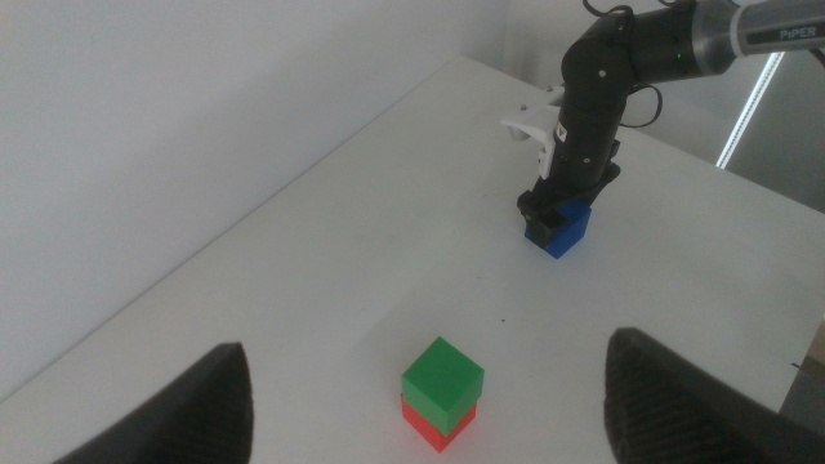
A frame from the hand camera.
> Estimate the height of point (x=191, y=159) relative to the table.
It's 13.9 centimetres up.
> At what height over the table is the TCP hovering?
The drop is 44.4 centimetres.
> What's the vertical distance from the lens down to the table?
It's 55.3 centimetres up.
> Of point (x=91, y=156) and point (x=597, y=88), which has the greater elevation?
Point (x=597, y=88) is higher.
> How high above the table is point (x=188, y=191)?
Its height is 10.5 centimetres.
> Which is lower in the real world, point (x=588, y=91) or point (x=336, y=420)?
Point (x=336, y=420) is lower.
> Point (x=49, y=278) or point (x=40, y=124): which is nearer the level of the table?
It's point (x=49, y=278).
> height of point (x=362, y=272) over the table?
Its height is 0.0 centimetres.
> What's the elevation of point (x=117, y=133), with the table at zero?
Its height is 20.9 centimetres.
